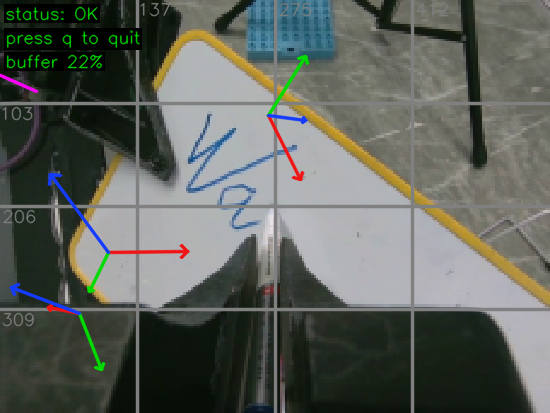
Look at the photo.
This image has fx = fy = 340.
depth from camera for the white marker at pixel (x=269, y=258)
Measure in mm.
The camera is 142mm from the white marker at pixel (x=269, y=258).
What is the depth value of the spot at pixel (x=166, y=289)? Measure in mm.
About 242mm from the camera.
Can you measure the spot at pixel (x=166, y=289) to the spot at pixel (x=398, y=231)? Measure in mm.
Close to 164mm.
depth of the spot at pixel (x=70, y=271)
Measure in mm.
394mm from the camera.
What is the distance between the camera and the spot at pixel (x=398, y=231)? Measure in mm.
About 191mm from the camera.
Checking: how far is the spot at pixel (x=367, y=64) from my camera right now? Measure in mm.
It's about 499mm away.
